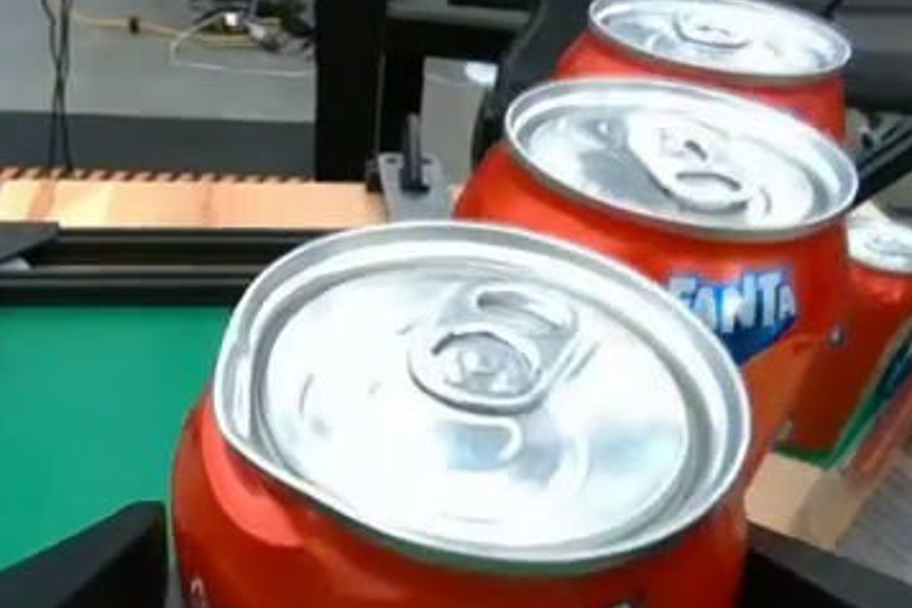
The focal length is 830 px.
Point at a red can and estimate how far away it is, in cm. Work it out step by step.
Position in the image: (660, 172)
Endpoints: (537, 87), (829, 336)
Span in the image = sqrt((829 - 537)^2 + (336 - 87)^2) = 384 px
Actual span: about 6.2 cm
Distance = focal length * actual span / span in the image = 830 * 6.2 / 384 = 13.4 cm
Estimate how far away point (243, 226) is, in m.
0.626
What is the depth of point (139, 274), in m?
0.548
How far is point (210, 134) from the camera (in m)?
2.671
